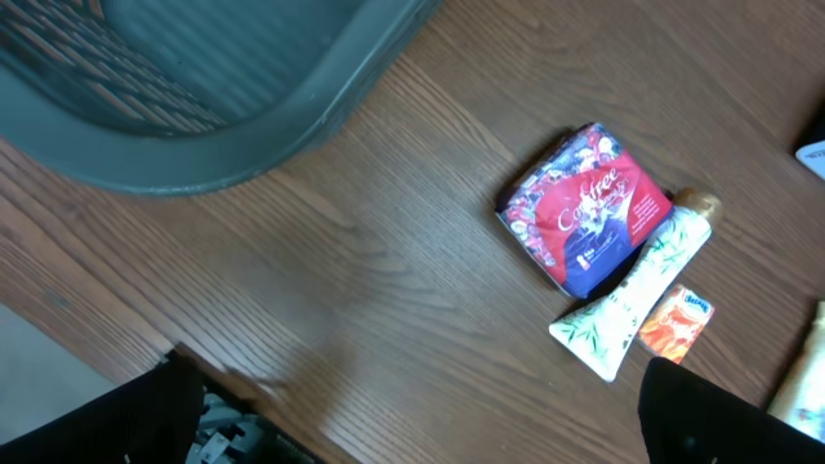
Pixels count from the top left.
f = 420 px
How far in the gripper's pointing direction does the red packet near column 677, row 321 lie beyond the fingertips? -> 0.273 m
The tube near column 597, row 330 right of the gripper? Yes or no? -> Yes
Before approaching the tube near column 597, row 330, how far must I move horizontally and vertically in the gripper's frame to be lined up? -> Right 0.177 m, then down 0.191 m
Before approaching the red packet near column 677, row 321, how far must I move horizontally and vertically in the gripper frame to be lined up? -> Right 0.270 m, then down 0.197 m
